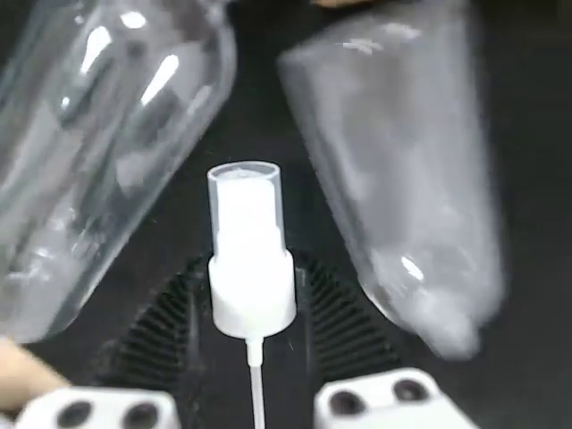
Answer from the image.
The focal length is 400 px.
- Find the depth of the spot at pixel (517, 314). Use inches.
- Roughly 6.6 inches
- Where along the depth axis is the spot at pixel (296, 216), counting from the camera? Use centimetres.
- Roughly 14.0 centimetres
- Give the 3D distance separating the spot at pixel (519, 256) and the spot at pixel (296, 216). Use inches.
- Roughly 3.5 inches
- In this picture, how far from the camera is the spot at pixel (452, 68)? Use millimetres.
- Roughly 123 millimetres
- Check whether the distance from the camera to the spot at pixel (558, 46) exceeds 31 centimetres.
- No
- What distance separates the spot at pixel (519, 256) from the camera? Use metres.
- Roughly 0.155 metres
